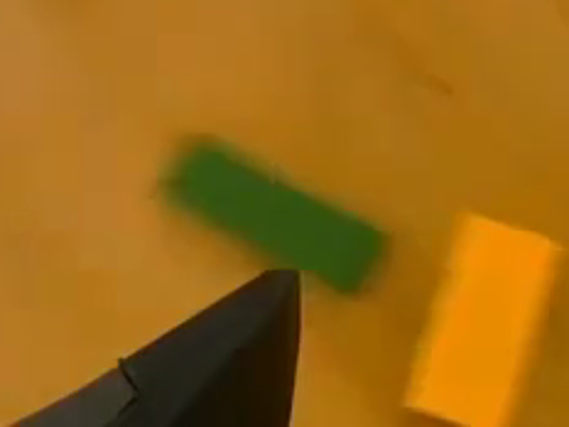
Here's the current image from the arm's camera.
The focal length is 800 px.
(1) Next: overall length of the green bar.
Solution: 0.086 m
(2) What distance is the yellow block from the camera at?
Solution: 0.255 m
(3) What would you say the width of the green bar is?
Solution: 0.026 m
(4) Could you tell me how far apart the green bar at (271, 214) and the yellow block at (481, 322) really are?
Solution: 0.087 m
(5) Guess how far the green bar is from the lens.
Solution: 0.288 m
